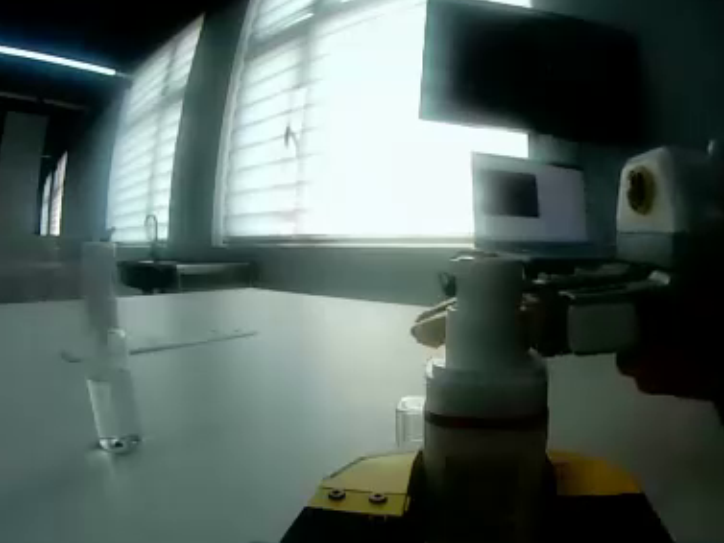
Any idea how far the surface at (302, 306) is from the surface at (590, 231)? [mm]
Answer: 767
From where the camera sits, does the surface at (590, 231) lie nearer than the surface at (356, 60)?
Answer: yes
From this vantage point, how far off is the surface at (164, 377)? [mm]
Answer: 358
camera-to-surface at (202, 183) minus camera-to-surface at (308, 173)? [mm]
Answer: 516
